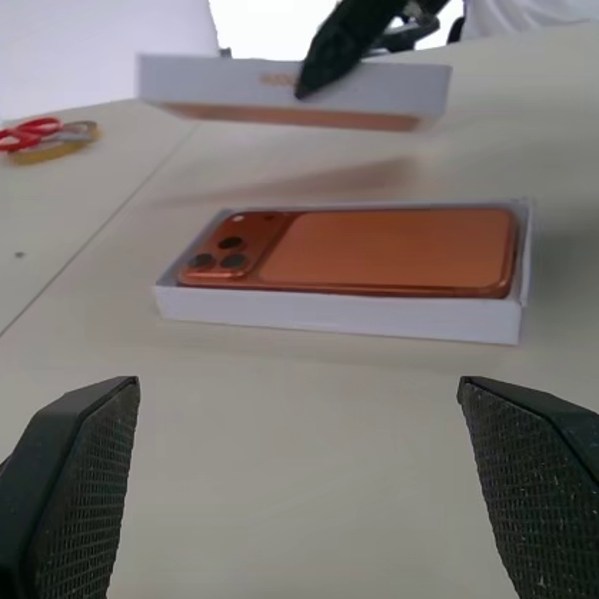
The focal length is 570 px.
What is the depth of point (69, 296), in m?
0.34
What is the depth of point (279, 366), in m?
0.25
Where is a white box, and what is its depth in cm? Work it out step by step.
Pixel: (385, 96)
Endpoints: (138, 88), (446, 98)
Apparent size = √((446 - 138)² + (98 - 88)²) = 308 px
True size ≈ 17.5 cm
Depth = focal length × true size / apparent size = 570 × 17.5 / 308 = 32.4 cm
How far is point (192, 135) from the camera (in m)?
0.56
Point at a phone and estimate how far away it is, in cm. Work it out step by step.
Pixel: (442, 250)
Endpoints: (193, 253), (515, 253)
Apparent size = 515 - 193 = 322 px
True size ≈ 15.6 cm
Depth = focal length × true size / apparent size = 570 × 15.6 / 322 = 27.6 cm
